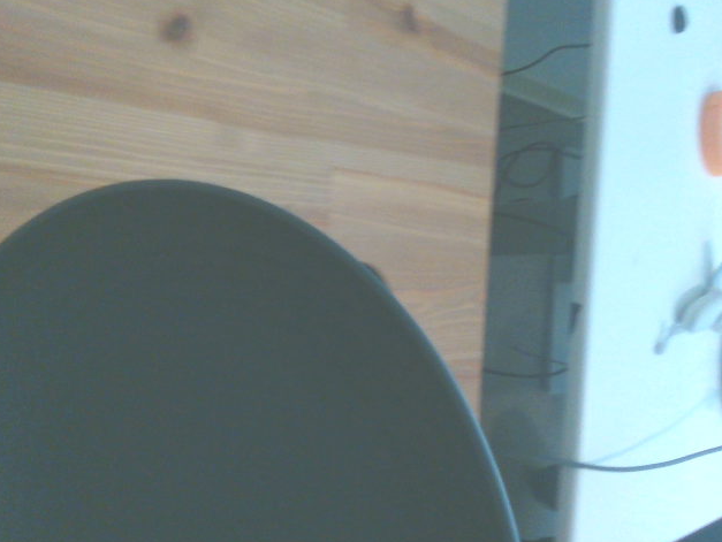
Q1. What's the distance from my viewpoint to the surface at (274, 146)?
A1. ~17.0 inches.

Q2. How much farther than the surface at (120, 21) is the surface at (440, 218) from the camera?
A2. ~6.4 inches.

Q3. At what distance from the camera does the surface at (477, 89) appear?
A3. ~21.9 inches.

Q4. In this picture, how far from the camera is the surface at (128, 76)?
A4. ~14.6 inches.

